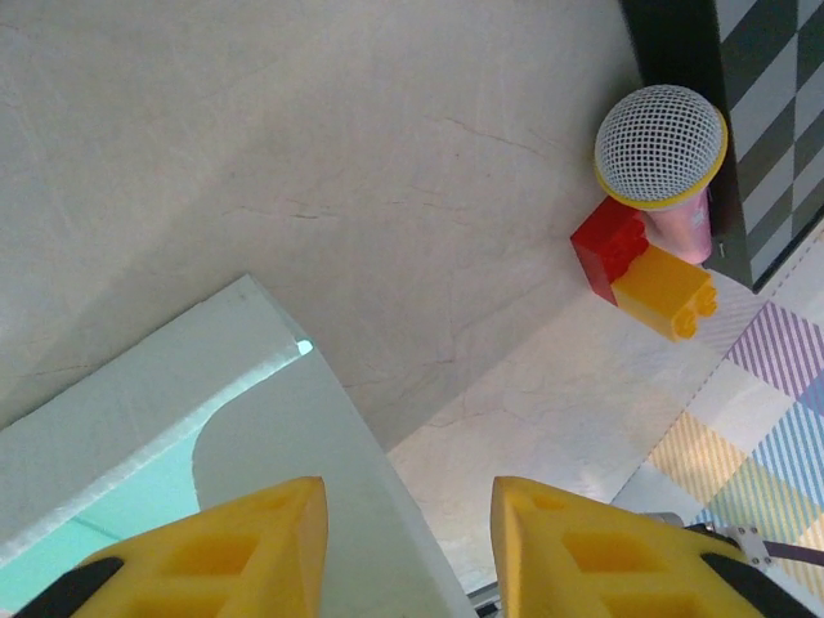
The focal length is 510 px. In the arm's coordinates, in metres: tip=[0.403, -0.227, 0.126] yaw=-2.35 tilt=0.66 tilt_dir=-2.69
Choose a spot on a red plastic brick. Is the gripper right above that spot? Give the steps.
Red plastic brick: pixel (608, 241)
Going straight down, the gripper lands at: (211, 261)
Offset right in the picture ≈ 0.185 m
Offset up in the picture ≈ -0.045 m (as if seen from straight overhead; perspective puts the point's pixel above the landing spot)
Picture right, in the arm's axes = (cos(yaw), sin(yaw)) = (cos(-2.35), sin(-2.35)) = (-0.703, -0.711)
Picture up, in the arm's axes = (-sin(yaw), cos(yaw)) = (0.711, -0.703)
Move = offset right * picture right + offset up * picture up = 0.185 * (-0.703, -0.711) + (-0.045) * (0.711, -0.703) = (-0.162, -0.100) m
Goal = tip + move = (0.403, -0.227) + (-0.162, -0.100) = (0.241, -0.327) m
Length of the move = sqrt((-0.162)^2 + (-0.100)^2) = 0.190 m
Lined up (within 0.02 m)? 0.190 >= 0.02, so no
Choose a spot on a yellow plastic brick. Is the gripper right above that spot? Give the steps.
Yellow plastic brick: pixel (664, 292)
Going straight down, the gripper lands at: (211, 261)
Offset right in the picture ≈ 0.203 m
Offset up in the picture ≈ -0.068 m
Picture right, in the arm's axes = (cos(yaw), sin(yaw)) = (cos(-2.35), sin(-2.35)) = (-0.703, -0.711)
Picture up, in the arm's axes = (-sin(yaw), cos(yaw)) = (0.711, -0.703)
Move = offset right * picture right + offset up * picture up = 0.203 * (-0.703, -0.711) + (-0.068) * (0.711, -0.703) = (-0.191, -0.097) m
Goal = tip + move = (0.403, -0.227) + (-0.191, -0.097) = (0.212, -0.324) m
Length of the move = sqrt((-0.191)^2 + (-0.097)^2) = 0.214 m
Lined up (within 0.02 m)? 0.214 >= 0.02, so no
